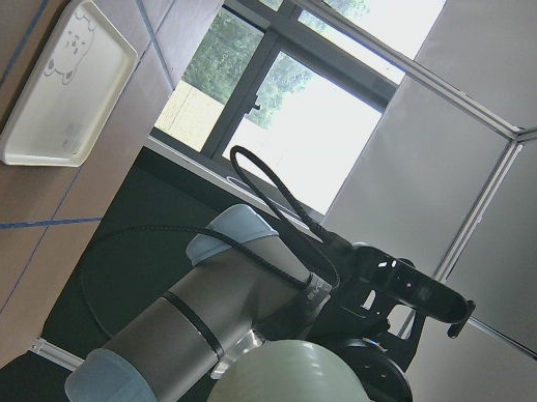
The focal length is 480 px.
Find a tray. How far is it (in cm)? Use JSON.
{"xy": [85, 66], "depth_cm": 67.9}
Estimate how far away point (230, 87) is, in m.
2.65
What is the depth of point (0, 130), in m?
0.56
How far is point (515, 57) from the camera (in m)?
2.47
